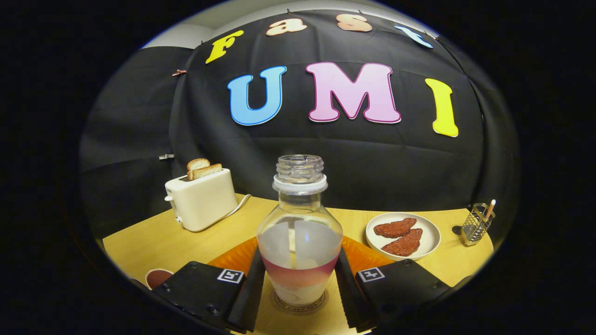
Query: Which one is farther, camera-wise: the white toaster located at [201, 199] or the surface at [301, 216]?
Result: The white toaster located at [201, 199] is further away.
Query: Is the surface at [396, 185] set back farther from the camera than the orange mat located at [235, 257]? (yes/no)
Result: Yes
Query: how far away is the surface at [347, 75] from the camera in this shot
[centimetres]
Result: I'd say 44.4 cm.
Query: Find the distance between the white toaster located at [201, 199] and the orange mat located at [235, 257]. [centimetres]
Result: About 34.0 cm, straight-line.
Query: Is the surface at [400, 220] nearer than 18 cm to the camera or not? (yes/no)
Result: No
